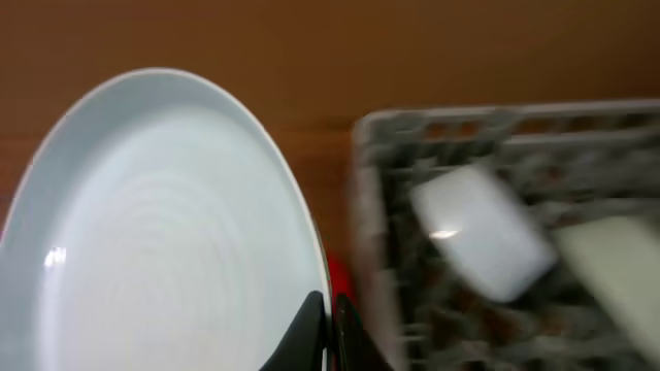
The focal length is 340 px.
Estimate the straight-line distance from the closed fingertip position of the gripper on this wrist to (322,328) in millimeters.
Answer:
19

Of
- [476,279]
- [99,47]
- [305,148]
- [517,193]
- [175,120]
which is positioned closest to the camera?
[175,120]

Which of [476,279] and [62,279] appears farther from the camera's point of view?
[476,279]

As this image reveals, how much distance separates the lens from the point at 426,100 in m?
0.418

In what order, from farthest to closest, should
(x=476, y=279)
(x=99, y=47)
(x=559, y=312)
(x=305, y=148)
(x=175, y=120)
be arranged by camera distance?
1. (x=305, y=148)
2. (x=99, y=47)
3. (x=559, y=312)
4. (x=476, y=279)
5. (x=175, y=120)

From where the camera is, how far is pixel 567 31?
344 mm

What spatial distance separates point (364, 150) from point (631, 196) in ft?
1.063

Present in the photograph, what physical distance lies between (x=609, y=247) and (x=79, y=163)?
338 millimetres

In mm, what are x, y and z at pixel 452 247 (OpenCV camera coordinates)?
(92, 47, 245)

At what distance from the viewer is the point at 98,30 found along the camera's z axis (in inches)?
12.96

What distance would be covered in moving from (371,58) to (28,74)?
38.2 centimetres

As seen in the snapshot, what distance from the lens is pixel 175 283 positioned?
136 millimetres

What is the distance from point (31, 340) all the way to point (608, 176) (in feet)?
1.734

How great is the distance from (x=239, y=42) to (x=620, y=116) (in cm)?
41.1

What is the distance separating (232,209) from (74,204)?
9.3 centimetres

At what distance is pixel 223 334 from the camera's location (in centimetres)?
12.2

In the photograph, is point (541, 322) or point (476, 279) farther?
point (541, 322)

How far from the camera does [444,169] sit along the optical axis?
15.21 inches

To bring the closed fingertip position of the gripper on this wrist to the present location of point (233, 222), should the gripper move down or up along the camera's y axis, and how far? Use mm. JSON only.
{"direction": "up", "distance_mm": 20}

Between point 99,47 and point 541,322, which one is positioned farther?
point 99,47

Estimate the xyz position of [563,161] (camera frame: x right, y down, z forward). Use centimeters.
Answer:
(27.5, -2.7, 38.5)

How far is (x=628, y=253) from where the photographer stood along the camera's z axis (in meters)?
0.232

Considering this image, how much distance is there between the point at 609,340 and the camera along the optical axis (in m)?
0.280

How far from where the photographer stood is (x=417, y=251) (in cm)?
33.1

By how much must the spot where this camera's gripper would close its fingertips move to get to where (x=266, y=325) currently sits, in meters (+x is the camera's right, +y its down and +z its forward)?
(-0.021, 0.014, 0.021)

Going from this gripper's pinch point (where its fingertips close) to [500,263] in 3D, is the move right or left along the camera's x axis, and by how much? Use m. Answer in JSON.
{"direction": "right", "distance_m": 0.127}

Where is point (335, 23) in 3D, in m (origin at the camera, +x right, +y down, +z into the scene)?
(0.009, -0.160, 0.332)
